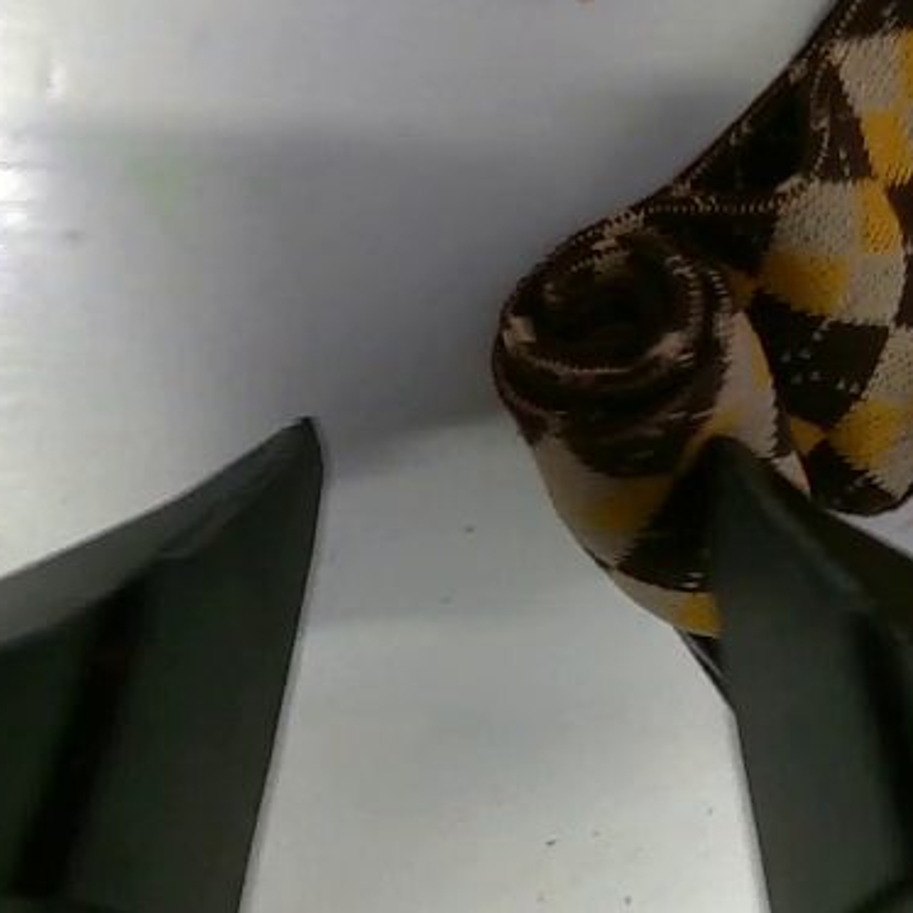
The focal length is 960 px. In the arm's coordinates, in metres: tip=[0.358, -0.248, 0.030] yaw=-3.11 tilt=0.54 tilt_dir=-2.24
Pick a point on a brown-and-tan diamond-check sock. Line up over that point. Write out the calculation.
Brown-and-tan diamond-check sock: at (840, 297)
Spot straight below the gripper: (513, 452)
Gap right in the image ≈ 0.055 m
Gap up in the image ≈ 0.019 m
Image right, in the arm's axes = (cos(yaw), sin(yaw)) = (cos(-3.11), sin(-3.11)) = (-1.000, -0.032)
Image up, in the arm's axes = (-sin(yaw), cos(yaw)) = (0.032, -1.000)
Move = gap right × image right + gap up × image up = 0.055 × (-1.000, -0.032) + 0.019 × (0.032, -1.000) = (-0.054, -0.021) m
Target = tip + move = (0.358, -0.248) + (-0.054, -0.021) = (0.304, -0.269) m
Length of the move = √((-0.054)² + (-0.021)²) = 0.058 m
Already lined up (within 0.02 m)? 0.058 ≥ 0.02, so no
